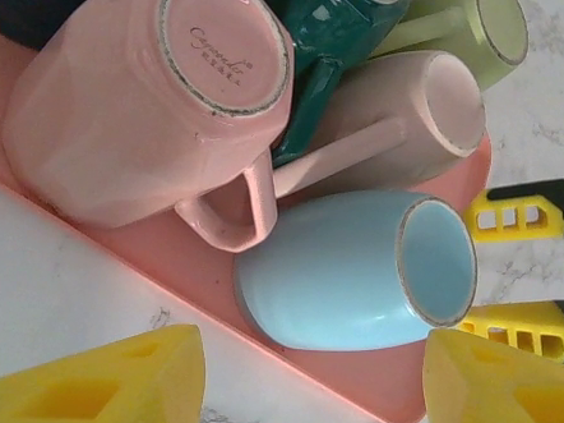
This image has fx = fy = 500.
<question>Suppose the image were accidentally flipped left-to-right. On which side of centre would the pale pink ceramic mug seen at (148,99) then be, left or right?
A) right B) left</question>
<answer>A</answer>
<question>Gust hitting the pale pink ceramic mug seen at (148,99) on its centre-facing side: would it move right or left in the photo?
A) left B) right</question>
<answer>A</answer>
